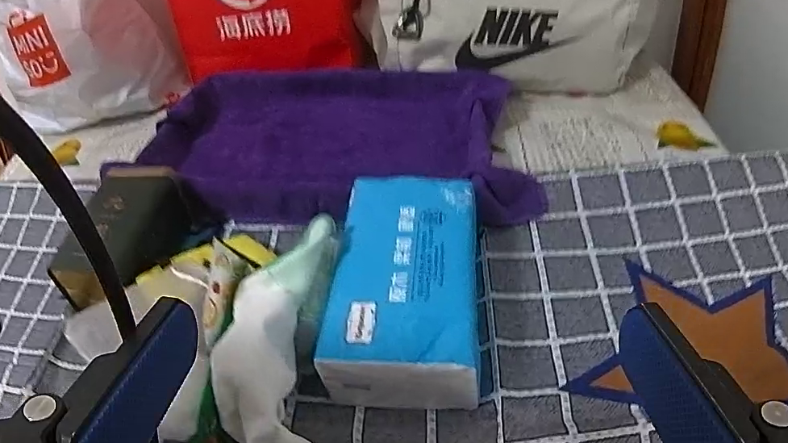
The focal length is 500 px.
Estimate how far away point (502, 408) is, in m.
0.265
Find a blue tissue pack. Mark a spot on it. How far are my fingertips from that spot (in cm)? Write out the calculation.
Where the fingertips would meet: pixel (413, 298), depth ≈ 12.9 cm
Blue tissue pack: pixel (406, 281), depth ≈ 28.4 cm
Ahead = object depth - fingertip depth = 28.4 - 12.9 = 15.5 cm
Right of the fingertips ≈ -0.3 cm
Down from the fingertips ≈ 3.3 cm
Total distance = √(ahead² + right² + down²) = √(15.5² + (-0.3)² + 3.3²) = 15.9 cm
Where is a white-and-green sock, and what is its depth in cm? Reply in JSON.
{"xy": [278, 345], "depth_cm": 24.9}
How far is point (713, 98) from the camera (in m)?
0.681
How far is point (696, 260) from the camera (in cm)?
34.6
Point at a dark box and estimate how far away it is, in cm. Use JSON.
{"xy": [117, 224], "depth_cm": 33.2}
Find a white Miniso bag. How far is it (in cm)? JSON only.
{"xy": [60, 15], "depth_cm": 45.3}
